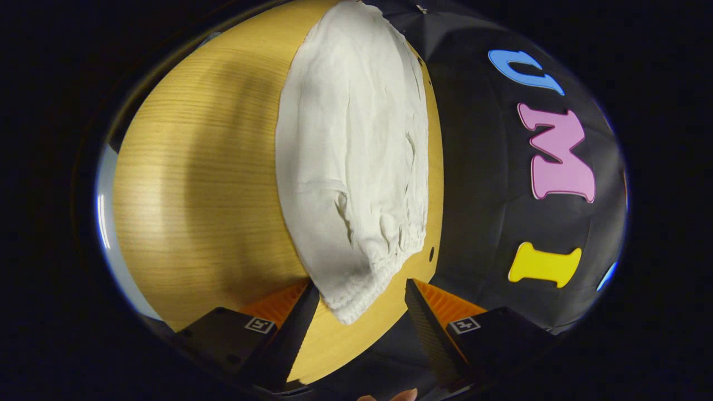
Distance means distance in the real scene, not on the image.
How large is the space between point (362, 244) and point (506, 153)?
25.72 inches

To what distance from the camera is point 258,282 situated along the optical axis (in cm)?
9.9

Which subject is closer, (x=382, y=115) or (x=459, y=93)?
(x=382, y=115)

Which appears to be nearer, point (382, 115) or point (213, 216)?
point (213, 216)

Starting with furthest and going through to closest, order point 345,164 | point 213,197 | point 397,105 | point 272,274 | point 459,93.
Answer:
1. point 459,93
2. point 397,105
3. point 345,164
4. point 272,274
5. point 213,197

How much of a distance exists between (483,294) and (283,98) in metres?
0.857

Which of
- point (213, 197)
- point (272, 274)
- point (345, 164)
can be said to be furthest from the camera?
point (345, 164)

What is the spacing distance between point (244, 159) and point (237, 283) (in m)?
0.090

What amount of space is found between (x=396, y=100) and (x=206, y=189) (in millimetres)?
286

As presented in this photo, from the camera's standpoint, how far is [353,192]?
0.168m

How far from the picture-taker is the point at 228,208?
0.085 m

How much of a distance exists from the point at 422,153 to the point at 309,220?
0.342 metres

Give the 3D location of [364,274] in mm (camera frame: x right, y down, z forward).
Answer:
(7, 82, 172)

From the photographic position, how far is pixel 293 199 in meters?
0.119

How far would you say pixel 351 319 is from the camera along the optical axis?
0.474 feet

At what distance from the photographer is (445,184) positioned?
0.661m

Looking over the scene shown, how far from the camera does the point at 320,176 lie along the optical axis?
0.434 feet

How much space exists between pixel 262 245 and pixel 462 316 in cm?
13.3

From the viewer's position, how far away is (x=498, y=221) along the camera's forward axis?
495mm

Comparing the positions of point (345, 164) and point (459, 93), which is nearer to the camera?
point (345, 164)

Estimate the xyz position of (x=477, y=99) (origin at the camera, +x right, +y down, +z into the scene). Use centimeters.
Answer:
(50.2, -49.8, 49.4)

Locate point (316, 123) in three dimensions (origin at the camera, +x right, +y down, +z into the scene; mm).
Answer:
(-32, -72, 123)

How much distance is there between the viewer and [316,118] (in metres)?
0.123
